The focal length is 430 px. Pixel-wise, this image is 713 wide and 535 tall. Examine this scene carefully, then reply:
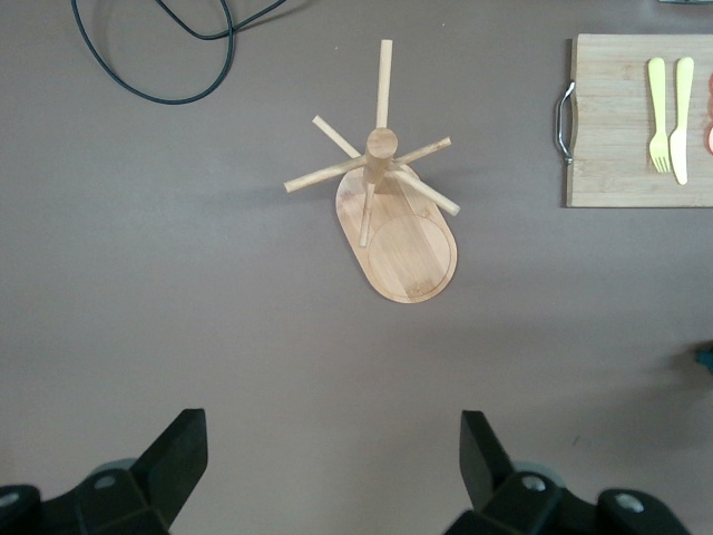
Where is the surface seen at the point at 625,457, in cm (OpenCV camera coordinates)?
(41.3, 28.8, 66.6)

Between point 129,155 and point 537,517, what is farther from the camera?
point 129,155

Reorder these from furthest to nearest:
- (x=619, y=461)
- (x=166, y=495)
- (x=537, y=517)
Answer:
(x=619, y=461) > (x=166, y=495) > (x=537, y=517)

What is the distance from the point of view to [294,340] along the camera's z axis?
2.112 feet

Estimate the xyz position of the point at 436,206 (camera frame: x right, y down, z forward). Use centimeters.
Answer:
(10.9, -9.4, 62.1)

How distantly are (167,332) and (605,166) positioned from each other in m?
0.68

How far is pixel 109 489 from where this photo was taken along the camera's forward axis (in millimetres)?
101

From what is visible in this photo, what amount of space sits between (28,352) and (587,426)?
853mm

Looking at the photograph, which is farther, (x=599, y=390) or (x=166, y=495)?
(x=599, y=390)

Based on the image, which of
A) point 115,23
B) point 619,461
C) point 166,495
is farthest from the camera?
point 619,461

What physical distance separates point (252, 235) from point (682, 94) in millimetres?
640

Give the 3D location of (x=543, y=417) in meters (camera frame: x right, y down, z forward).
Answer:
(0.281, 0.223, 0.659)

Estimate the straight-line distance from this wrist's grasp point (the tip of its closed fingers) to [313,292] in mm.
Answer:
479

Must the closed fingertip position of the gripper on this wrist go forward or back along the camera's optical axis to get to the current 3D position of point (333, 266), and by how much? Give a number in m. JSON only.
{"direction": "forward", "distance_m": 0.471}

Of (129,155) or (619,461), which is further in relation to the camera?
(619,461)

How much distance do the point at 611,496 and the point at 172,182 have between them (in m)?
0.64

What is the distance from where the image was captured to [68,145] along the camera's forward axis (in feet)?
2.02

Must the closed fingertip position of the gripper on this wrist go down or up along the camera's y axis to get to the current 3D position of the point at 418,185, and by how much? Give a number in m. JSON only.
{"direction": "up", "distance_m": 0.141}

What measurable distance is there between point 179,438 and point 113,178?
605 millimetres

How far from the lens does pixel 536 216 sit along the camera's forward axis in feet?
2.08

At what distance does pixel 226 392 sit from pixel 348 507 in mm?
260

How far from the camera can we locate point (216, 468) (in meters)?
0.66

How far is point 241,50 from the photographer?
609mm

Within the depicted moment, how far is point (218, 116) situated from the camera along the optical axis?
615mm

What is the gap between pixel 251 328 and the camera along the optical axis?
641mm

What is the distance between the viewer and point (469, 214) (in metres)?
0.63

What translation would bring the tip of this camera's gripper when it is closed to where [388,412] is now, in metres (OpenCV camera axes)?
(0.053, 0.151, 0.491)
